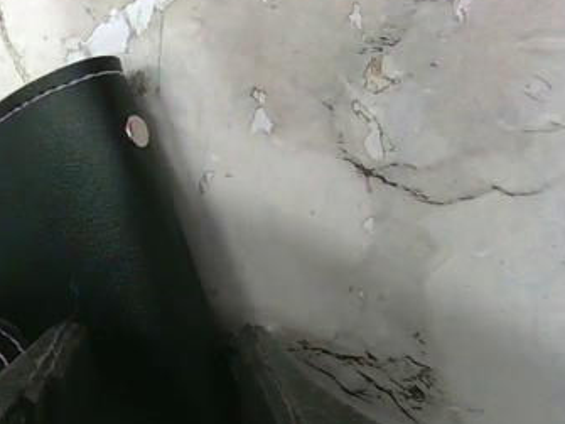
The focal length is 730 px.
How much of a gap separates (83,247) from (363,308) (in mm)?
57

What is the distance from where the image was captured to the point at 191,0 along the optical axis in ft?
0.473

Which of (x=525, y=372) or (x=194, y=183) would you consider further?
(x=194, y=183)

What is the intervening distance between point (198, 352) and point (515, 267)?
6.3 centimetres

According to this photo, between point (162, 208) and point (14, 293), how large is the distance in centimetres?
4.3

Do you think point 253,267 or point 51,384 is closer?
point 51,384

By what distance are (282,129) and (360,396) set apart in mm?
53

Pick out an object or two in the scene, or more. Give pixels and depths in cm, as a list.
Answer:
- bare stud [139, 129]: 14.5 cm

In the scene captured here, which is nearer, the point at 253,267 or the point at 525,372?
the point at 525,372

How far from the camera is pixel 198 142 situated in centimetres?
14.9

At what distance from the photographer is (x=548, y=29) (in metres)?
0.114

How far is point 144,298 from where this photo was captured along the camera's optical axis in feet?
0.473

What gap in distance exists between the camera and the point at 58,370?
116 mm

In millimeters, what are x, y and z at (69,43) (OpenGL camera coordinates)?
(-48, 38, -162)

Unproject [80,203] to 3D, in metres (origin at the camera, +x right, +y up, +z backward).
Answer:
(-0.041, 0.002, -0.145)

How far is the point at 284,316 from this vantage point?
0.146m

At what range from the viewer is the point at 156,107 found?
0.153m

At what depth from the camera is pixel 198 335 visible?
0.147 m
